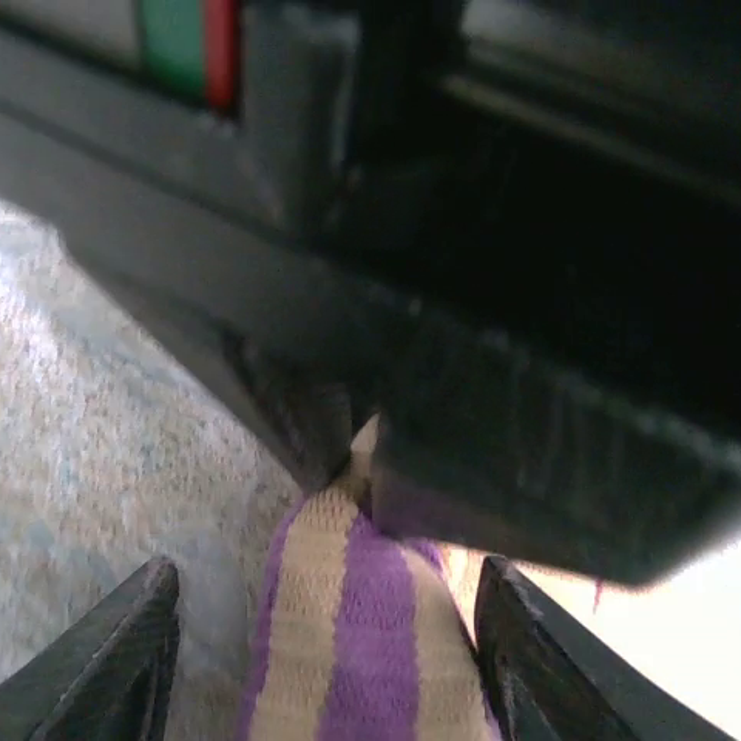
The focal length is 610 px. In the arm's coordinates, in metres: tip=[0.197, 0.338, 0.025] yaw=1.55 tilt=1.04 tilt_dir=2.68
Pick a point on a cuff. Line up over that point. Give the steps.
Cuff: pixel (354, 649)
Going straight down, the gripper lands at: (307, 594)
Error right in the picture ≈ 0.007 m
Error up in the picture ≈ -0.008 m
Picture right, in the arm's axes = (cos(yaw), sin(yaw)) = (cos(1.55), sin(1.55)) = (0.021, 1.000)
Picture up, in the arm's axes = (-sin(yaw), cos(yaw)) = (-1.000, 0.021)
Move = error right × picture right + error up × picture up = 0.007 × (0.021, 1.000) + (-0.008) × (-1.000, 0.021) = (0.008, 0.007) m
Target = tip + move = (0.197, 0.338) + (0.008, 0.007) = (0.205, 0.345) m
Length of the move = √(0.008² + 0.007²) = 0.011 m
Lined up already (within 0.02 m)? 0.011 < 0.02, so yes
